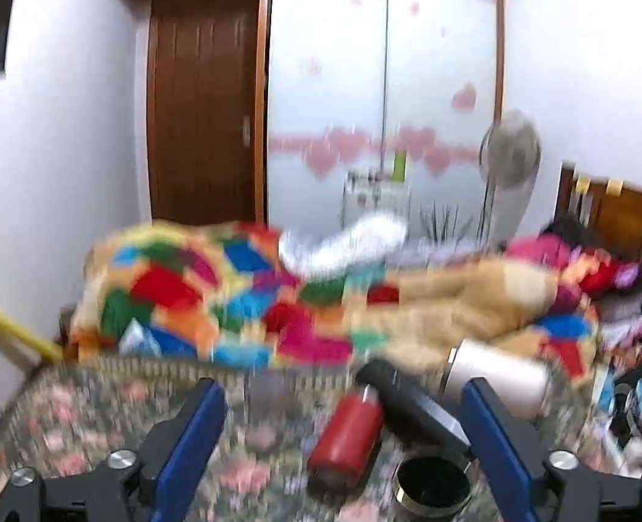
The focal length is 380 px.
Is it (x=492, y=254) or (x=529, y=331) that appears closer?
(x=529, y=331)

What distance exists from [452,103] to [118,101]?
222.6 cm

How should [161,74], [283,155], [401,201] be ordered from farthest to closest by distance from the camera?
1. [161,74]
2. [283,155]
3. [401,201]

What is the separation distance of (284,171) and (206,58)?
119.6 centimetres

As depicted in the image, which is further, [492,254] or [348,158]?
[348,158]

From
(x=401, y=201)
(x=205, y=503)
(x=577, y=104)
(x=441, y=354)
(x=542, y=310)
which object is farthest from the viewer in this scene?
(x=401, y=201)

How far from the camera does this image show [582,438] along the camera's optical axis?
430 millimetres

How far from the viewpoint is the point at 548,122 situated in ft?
5.509

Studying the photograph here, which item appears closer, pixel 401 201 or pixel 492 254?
pixel 492 254

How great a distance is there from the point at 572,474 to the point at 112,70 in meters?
2.782

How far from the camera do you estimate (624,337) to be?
904 mm

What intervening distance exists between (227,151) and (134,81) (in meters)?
0.978

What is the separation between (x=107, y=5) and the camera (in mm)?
1694

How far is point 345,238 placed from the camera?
48.09 inches

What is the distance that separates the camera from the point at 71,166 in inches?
65.13

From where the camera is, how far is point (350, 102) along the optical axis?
2103 mm

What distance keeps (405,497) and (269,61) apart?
2.228 m

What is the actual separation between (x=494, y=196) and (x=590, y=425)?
2107mm

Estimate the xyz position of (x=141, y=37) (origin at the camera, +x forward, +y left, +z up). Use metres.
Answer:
(2.297, 1.401, 1.736)

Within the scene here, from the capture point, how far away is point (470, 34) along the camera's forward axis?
1981mm

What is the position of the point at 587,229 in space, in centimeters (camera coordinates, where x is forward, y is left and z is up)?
(124.4, -106.6, 14.8)

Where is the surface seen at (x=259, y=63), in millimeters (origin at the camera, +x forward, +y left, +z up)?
(1945, 362, 1136)

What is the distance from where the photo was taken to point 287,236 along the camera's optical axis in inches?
49.19
